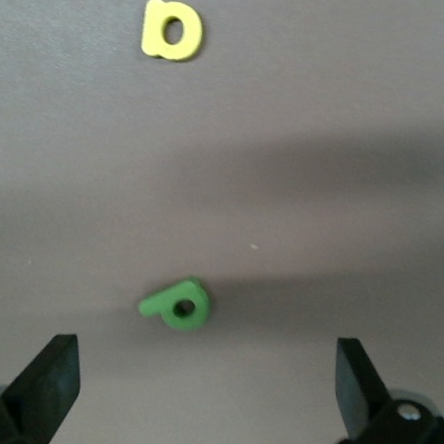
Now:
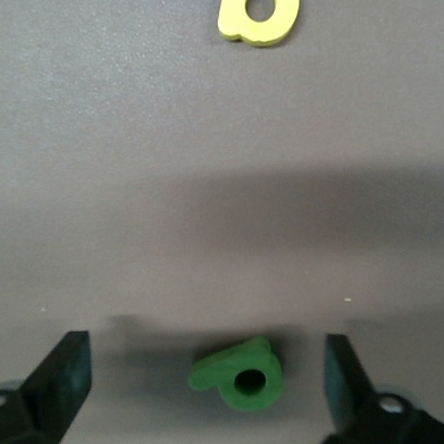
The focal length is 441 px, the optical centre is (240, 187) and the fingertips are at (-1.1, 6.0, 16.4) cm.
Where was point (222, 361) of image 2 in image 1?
[163, 293]
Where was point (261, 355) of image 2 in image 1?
[191, 289]
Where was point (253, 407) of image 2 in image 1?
[188, 326]
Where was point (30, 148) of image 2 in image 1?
[10, 142]
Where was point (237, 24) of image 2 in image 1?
[156, 46]
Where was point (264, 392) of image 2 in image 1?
[194, 315]
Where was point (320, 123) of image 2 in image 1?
[226, 116]
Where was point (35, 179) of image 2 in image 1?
[17, 166]
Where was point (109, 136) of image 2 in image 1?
[69, 131]
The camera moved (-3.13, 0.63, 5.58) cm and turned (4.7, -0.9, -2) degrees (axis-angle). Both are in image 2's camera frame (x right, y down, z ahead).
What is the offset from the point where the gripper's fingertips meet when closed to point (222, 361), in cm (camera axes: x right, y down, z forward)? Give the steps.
In image 1: (163, 293)
Lens distortion: small
Without the rotation = (163, 293) rotated by (-4.7, 0.9, 2) degrees = (164, 329)
Disparity in x = 164 − 222 = -58 px
Pixels from centre = 164 − 240 = -76 px
Depth = (focal length × move right − pixels from centre × move ahead) ÷ disparity = (441 × (-3.13) − (-76) × 5.58) ÷ (-58) = (-1380.33 − (-424.08)) ÷ (-58) = -956.25 ÷ (-58) = 16.5 cm
Right of the camera = (x − centre x) × depth ÷ focal length = (222 − 240) × 16.5 ÷ 441 = -0.7 cm
Down from the camera = (y − centre y) × depth ÷ focal length = (361 − 187) × 16.5 ÷ 441 = 6.5 cm
Offset = (right, down, depth) − fingertips = (-0.7, 6.5, 16.5) − (-1.1, 6.0, 16.4) = (0.4, 0.5, 0.1) cm
Between the fingers? yes
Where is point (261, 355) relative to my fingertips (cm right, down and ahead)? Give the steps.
In image 1: (191, 289)
Lens distortion: small
Without the rotation = (191, 289) rotated by (-4.7, 0.9, 2) degrees = (193, 326)
Disparity in x = 193 − 261 = -68 px
Pixels from centre = 193 − 240 = -47 px
Depth = (focal length × move right − pixels from centre × move ahead) ÷ disparity = (441 × (-3.13) − (-47) × 5.58) ÷ (-68) = (-1380.33 − (-262.26)) ÷ (-68) = -1118.07 ÷ (-68) = 16.4 cm
Right of the camera = (x − centre x) × depth ÷ focal length = (261 − 240) × 16.4 ÷ 441 = 0.8 cm
Down from the camera = (y − centre y) × depth ÷ focal length = (355 − 187) × 16.4 ÷ 441 = 6.2 cm
Offset = (right, down, depth) − fingertips = (0.8, 6.2, 16.4) − (-1.1, 6.0, 16.4) = (1.9, 0.2, 0.0) cm
Between the fingers? yes
